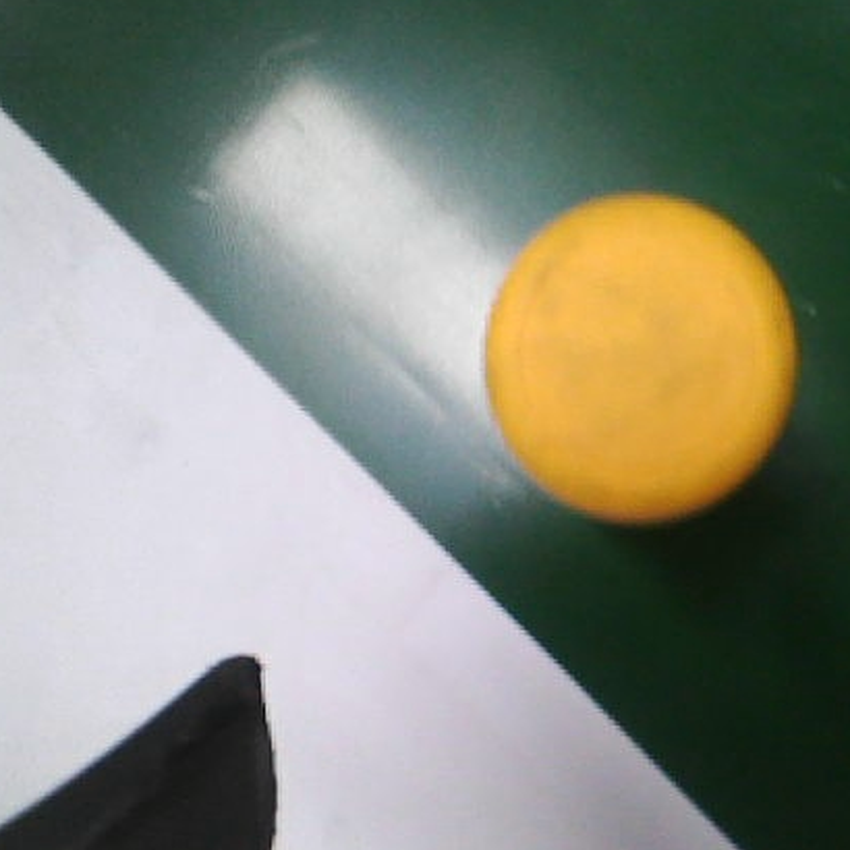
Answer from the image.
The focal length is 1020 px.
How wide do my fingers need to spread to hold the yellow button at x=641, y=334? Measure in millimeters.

Approx. 31 millimeters

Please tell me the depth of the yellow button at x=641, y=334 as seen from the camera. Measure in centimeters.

Approx. 9.9 centimeters

